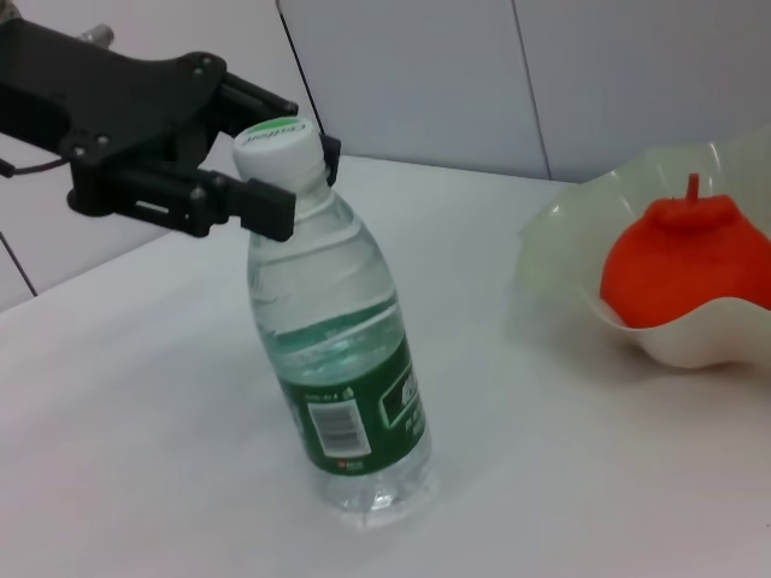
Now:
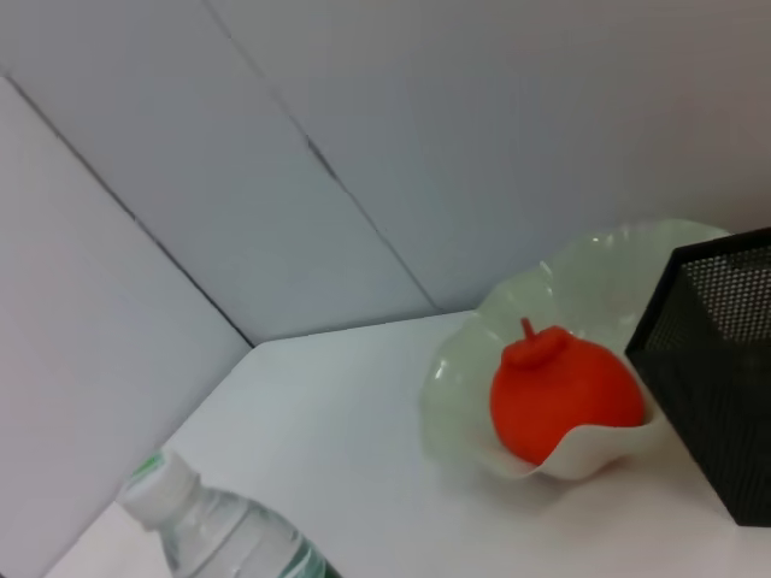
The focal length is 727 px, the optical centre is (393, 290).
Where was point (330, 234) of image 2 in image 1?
[472, 53]
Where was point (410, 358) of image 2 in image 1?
[506, 211]
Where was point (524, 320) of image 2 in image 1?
[693, 177]
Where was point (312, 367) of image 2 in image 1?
[394, 193]
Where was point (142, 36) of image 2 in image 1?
out of view
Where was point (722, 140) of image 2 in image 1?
out of view
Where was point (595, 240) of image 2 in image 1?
out of view
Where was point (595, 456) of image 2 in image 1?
[718, 346]
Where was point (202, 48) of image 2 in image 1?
out of view
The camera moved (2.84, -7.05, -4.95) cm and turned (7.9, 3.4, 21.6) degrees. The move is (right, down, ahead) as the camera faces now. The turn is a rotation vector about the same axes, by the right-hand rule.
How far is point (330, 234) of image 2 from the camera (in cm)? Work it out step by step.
Match in image 1: (472, 53)
Lens distortion: small
Corrected for the turn = (472, 53) rotated by (-7.9, -3.4, -21.6) degrees = (357, 154)
Disparity in y = 154 - 234 = -80 px
Pixels from centre = 154 - 290 = -136 px
Depth = (focal length × move down - pixels from centre × move ahead) / disparity = (727 × (-7.05) - (-136) × (-4.95)) / (-80) = (-5125.35 - 673.2) / (-80) = -5798.55 / (-80) = 72.5 cm
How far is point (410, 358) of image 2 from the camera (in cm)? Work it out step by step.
Match in image 1: (506, 211)
Lens distortion: small
Corrected for the turn = (506, 211) rotated by (-7.9, -3.4, -21.6) degrees = (444, 282)
Disparity in y = 282 - 358 = -76 px
Pixels from centre = 282 - 290 = -8 px
Depth = (focal length × move down - pixels from centre × move ahead) / disparity = (727 × (-7.05) - (-8) × (-4.95)) / (-76) = (-5125.35 - 39.6) / (-76) = -5164.95 / (-76) = 68.0 cm
